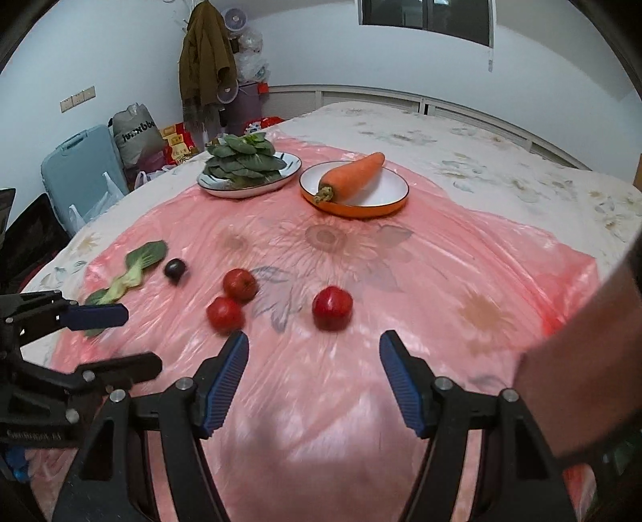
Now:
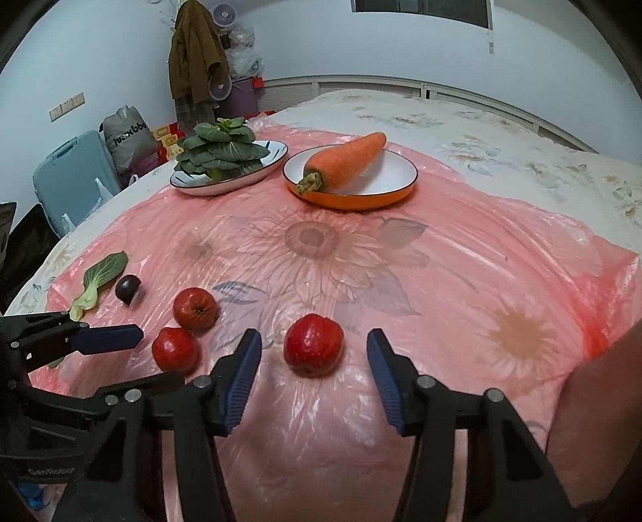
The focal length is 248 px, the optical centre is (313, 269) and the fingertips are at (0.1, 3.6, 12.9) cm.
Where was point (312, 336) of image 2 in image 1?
[333, 299]
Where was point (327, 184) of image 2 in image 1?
[337, 196]
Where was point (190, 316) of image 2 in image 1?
[239, 288]
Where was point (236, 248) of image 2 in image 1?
[268, 242]
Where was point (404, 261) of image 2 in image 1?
[395, 256]
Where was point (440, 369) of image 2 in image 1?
[419, 329]
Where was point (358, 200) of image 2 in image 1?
[361, 210]
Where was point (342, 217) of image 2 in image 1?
[347, 222]
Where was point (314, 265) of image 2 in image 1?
[328, 257]
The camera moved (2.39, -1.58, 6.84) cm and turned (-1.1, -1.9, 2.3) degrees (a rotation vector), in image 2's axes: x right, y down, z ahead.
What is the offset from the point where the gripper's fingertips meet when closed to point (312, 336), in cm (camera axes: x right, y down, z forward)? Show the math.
In image 1: (333, 299)
Lens distortion: small
With the camera's turn undone = (333, 299) rotated by (1.1, 1.9, -2.3) degrees = (342, 293)
Parallax in y = 293 − 336 = -43 px
Pixels from centre = 293 − 269 = 24 px
Depth = (focal length × move down − pixels from centre × move ahead) ÷ parallax = (248 × (-1.58) − 24 × 6.84) ÷ (-43) = (-391.84 − 164.16) ÷ (-43) = -556 ÷ (-43) = 12.9 cm
Right of the camera = (x − centre x) × depth ÷ focal length = (312 − 313) × 12.9 ÷ 248 = -0.1 cm
Down from the camera = (y − centre y) × depth ÷ focal length = (336 − 269) × 12.9 ÷ 248 = 3.5 cm
From the fingertips = (right, down, depth) − fingertips = (-0.1, 3.5, 12.9) − (0.1, 3.6, 12.9) = (-0.2, -0.1, 0.0) cm
Between the fingers? yes
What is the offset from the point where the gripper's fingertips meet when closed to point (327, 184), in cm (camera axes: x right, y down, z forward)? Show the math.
In image 1: (337, 196)
Lens distortion: too large to triangulate
Estimated depth ≈ 24.2 cm
Right of the camera ≈ 1.4 cm
Down from the camera ≈ -8.6 cm
From the fingertips = (right, down, depth) − fingertips = (1.4, -8.6, 24.2) − (0.1, 3.6, 12.9) = (1.3, -12.2, 11.3) cm
Between the fingers? no
